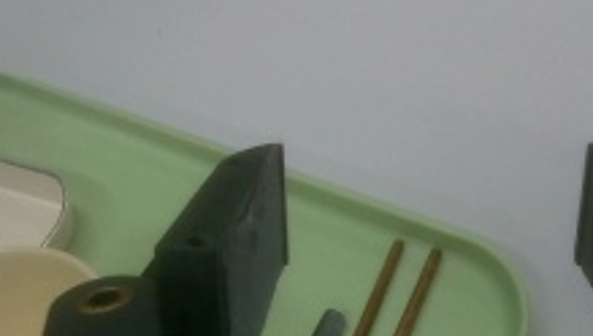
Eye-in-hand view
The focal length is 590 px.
Check whether the spot at (155, 182) lies at a greater depth than the spot at (139, 323).
Answer: Yep
Please tell me the depth of the spot at (567, 302) as seen from the camera. I need it in mm.
Answer: 216
Which has the larger distance to the camera, the spot at (393, 283) or the spot at (31, 212)?
Answer: spot at (31, 212)
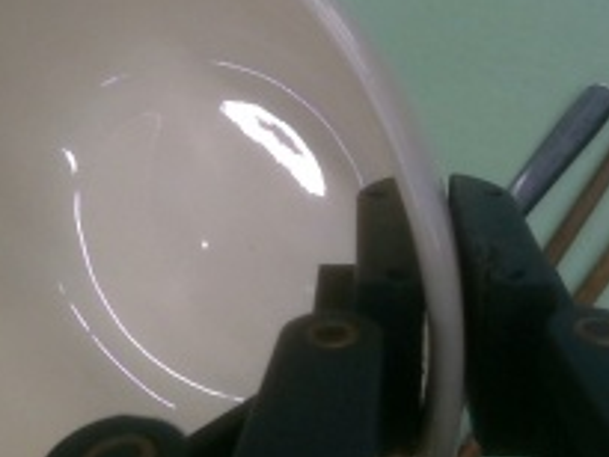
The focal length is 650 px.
Check whether the spot at (248, 84) lies at a greater depth than the spot at (49, 413).
Answer: Nope
Please tell me the depth of the spot at (4, 298) as seen from the camera. I need it in mm.
Answer: 179
Which has the larger distance to the camera, the spot at (206, 351) or the spot at (337, 354)?
Answer: spot at (206, 351)
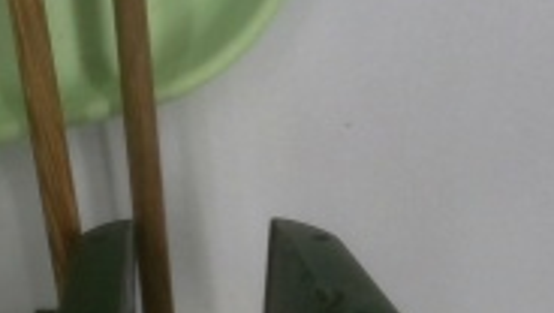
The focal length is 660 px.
Check whether the spot at (417, 161) lies at a greater depth than the spot at (55, 64).
Answer: Yep
Please tell me the depth of the spot at (263, 10) as seen from the camera. I need it in mm.
Answer: 116
Which has the larger distance to the camera, the spot at (546, 139) or the spot at (335, 1)?
Answer: spot at (546, 139)
